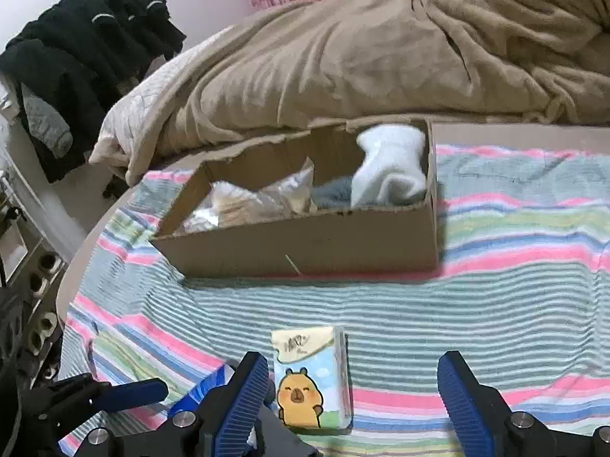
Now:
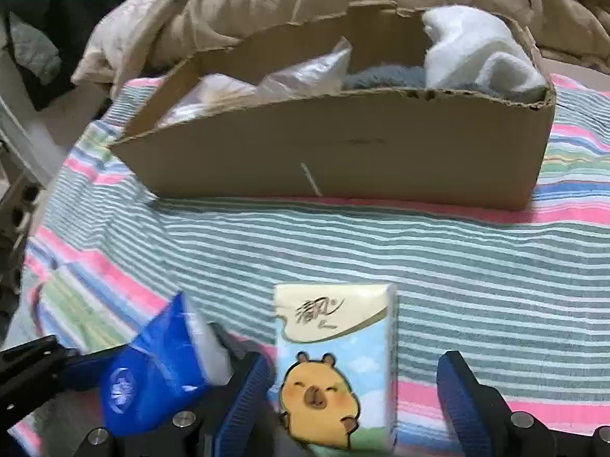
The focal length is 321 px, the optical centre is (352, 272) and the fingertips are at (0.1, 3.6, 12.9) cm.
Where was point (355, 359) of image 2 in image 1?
[317, 370]
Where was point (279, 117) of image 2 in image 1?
[268, 230]
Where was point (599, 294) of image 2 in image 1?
[489, 319]
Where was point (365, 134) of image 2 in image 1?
[319, 237]
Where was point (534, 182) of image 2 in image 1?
[441, 249]
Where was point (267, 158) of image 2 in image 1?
[263, 253]
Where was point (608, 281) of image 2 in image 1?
[496, 309]
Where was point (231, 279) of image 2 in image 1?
[245, 333]
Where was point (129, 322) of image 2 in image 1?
[171, 365]
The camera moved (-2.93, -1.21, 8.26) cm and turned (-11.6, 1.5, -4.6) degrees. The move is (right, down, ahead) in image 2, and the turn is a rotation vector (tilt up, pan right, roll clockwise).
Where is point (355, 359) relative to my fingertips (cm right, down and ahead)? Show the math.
Match in image 1: (317, 370)
Lens distortion: small
With the camera's turn undone = (317, 370) rotated by (11.6, -1.5, 4.6) degrees = (305, 299)
Parallax in y = 299 - 359 = -60 px
Pixels from centre = 299 - 272 = 27 px
Depth = (focal length * move down - pixels from centre * move ahead) / parallax = (321 * (-1.21) - 27 * 8.26) / (-60) = (-388.41 - 223.02) / (-60) = -611.43 / (-60) = 10.2 cm
Right of the camera = (x - centre x) * depth / focal length = (355 - 352) * 10.2 / 321 = 0.1 cm
Down from the camera = (y - centre y) * depth / focal length = (359 - 272) * 10.2 / 321 = 2.8 cm
Offset = (right, down, depth) - fingertips = (0.1, 2.8, 10.2) - (0.1, 3.6, 12.9) = (0.0, -0.8, -2.7) cm
Would closing now pinch that exact spot? maybe
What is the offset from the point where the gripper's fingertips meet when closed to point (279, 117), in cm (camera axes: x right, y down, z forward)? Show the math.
Match in image 1: (268, 230)
Lens distortion: too large to triangulate
Depth ~ 12.2 cm
Right of the camera ~ -3.1 cm
Down from the camera ~ -6.6 cm
Offset = (right, down, depth) - fingertips = (-3.1, -6.6, 12.2) - (0.1, 3.6, 12.9) = (-3.2, -10.2, -0.7) cm
Would closing now pinch that exact spot? no
